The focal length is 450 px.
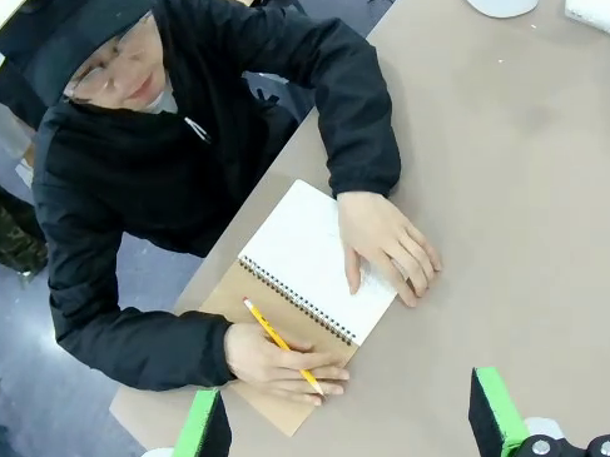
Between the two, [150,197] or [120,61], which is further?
[150,197]

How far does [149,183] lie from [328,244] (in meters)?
0.27

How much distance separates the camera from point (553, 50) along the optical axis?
604 mm

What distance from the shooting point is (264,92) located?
149.7cm

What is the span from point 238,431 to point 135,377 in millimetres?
155

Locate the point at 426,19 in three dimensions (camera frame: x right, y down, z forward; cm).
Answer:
(20.3, -35.4, 69.1)

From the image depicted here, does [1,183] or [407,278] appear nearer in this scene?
[407,278]

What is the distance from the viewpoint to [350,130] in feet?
1.85

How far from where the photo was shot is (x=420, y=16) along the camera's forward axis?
0.70 metres

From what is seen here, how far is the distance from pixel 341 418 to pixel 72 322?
39.5 cm

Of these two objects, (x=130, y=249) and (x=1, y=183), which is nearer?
(x=130, y=249)

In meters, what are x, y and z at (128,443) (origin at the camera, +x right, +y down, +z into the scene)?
(-0.661, 0.792, 1.465)

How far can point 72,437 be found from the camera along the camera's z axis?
1531 millimetres

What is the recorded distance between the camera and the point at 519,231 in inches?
20.64

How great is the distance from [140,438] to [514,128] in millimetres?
679

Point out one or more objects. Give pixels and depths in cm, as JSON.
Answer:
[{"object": "brown cover", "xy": [266, 309], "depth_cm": 57.8}, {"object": "yellow pencil", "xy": [281, 343], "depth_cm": 52.3}]

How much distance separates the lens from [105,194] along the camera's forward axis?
0.59 metres

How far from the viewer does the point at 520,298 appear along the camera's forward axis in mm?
495
